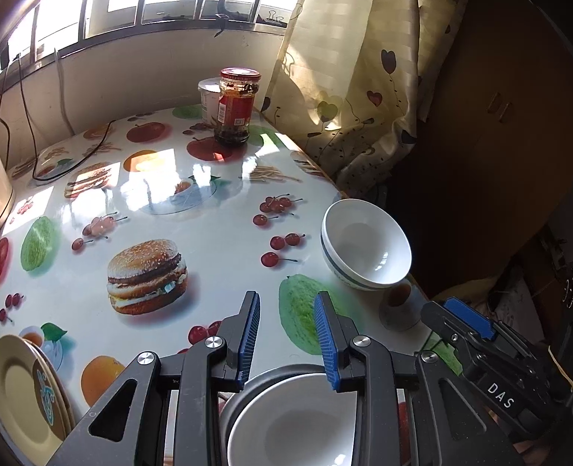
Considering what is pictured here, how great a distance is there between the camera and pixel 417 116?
71.7cm

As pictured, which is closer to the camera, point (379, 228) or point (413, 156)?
point (379, 228)

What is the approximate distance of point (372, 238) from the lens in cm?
26.9

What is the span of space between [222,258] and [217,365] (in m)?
0.181

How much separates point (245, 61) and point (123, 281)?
1.878ft

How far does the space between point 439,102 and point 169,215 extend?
975 millimetres

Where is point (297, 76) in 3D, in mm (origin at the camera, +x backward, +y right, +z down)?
(-447, 25, -370)

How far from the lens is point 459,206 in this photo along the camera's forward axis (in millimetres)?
699

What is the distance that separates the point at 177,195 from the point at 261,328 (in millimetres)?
203

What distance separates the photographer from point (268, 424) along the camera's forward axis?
11.2 cm

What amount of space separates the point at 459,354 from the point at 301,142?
0.550 meters

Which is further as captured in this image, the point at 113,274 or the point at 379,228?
the point at 379,228

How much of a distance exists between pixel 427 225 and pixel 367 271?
75.5 cm

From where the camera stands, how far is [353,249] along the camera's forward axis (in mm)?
274

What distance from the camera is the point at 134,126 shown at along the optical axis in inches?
14.40

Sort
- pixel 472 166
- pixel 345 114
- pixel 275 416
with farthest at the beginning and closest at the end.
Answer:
pixel 472 166 > pixel 345 114 > pixel 275 416

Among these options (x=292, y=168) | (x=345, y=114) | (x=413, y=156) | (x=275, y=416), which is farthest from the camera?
(x=413, y=156)

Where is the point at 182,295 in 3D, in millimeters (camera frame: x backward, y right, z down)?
(-204, -104, 61)

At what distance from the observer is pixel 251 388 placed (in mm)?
137

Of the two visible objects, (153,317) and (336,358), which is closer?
(336,358)

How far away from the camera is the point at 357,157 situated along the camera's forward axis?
21.52 inches

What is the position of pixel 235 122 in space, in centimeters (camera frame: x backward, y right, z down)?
(-34.0, -8.4, -18.3)

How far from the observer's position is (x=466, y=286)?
704mm
